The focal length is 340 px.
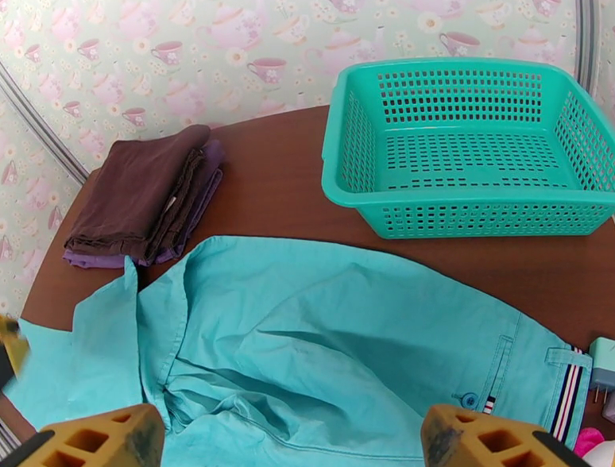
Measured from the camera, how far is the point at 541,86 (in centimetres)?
34.6

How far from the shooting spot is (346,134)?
0.35 m

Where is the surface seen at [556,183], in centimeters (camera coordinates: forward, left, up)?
(32.9, -31.9, 6.9)

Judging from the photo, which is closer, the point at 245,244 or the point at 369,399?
the point at 369,399

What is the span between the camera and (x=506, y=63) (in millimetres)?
346

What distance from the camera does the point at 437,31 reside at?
1.344ft

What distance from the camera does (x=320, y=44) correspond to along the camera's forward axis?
1.542 feet

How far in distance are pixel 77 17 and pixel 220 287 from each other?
1.966 feet

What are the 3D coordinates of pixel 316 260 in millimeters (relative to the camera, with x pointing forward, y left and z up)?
(368, -10, -29)

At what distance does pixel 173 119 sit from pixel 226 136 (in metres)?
0.14

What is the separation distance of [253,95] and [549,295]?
1.815 ft

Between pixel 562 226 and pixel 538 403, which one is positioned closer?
pixel 538 403

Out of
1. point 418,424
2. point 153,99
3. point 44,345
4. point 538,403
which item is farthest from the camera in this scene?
point 153,99

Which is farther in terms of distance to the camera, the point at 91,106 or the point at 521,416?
the point at 91,106

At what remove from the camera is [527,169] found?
35.5 centimetres

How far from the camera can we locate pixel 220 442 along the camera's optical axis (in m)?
0.26

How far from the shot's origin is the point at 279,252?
1.289ft

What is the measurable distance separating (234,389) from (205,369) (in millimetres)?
62

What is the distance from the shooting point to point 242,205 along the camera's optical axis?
18.42 inches

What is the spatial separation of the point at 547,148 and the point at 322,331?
0.40 meters

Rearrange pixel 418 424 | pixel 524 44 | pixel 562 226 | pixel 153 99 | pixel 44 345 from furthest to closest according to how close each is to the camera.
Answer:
1. pixel 153 99
2. pixel 44 345
3. pixel 524 44
4. pixel 562 226
5. pixel 418 424

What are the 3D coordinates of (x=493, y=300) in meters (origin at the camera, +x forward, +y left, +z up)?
(0.280, -0.181, -0.062)

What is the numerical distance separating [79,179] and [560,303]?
105.6cm
